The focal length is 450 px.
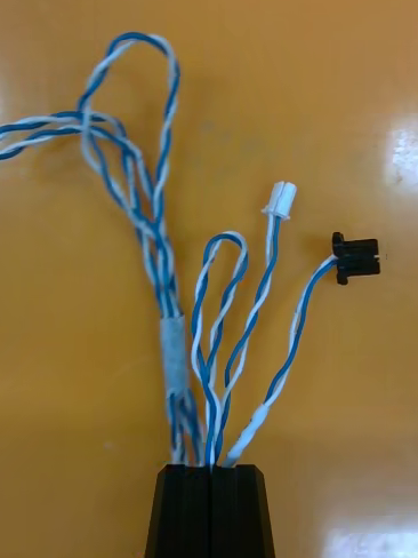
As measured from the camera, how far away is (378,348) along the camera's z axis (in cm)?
12.0

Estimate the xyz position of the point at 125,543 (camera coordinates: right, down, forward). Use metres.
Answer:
(-0.023, 0.073, 0.126)

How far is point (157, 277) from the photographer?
0.112 meters

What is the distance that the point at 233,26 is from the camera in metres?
0.104

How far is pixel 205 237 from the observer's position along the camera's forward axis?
4.43 inches

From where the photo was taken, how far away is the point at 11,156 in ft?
0.349

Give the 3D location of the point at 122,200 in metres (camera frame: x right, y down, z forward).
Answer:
(-0.021, -0.019, 0.110)

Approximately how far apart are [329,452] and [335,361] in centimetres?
2.6

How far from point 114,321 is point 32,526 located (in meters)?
0.062

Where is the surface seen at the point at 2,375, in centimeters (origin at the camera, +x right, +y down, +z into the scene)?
(-5.3, 2.5, 11.6)

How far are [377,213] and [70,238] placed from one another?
0.254ft

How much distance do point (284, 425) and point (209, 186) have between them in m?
0.066

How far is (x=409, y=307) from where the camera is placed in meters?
0.119

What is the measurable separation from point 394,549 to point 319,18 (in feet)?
0.476

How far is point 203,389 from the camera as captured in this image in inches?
4.63

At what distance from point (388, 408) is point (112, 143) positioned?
100 mm

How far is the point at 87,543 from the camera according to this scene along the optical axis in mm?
126

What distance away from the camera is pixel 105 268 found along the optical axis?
112mm
